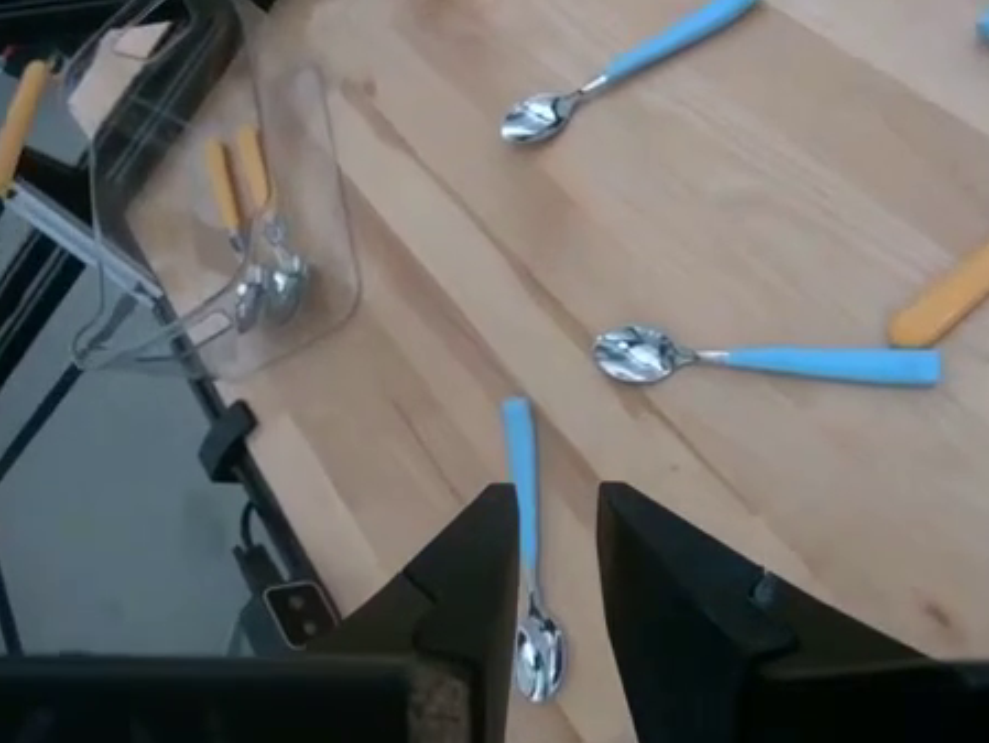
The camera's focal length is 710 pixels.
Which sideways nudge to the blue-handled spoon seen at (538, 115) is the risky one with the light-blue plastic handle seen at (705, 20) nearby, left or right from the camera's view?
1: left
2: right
2

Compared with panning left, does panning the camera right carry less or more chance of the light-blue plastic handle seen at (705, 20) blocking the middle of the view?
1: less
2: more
2

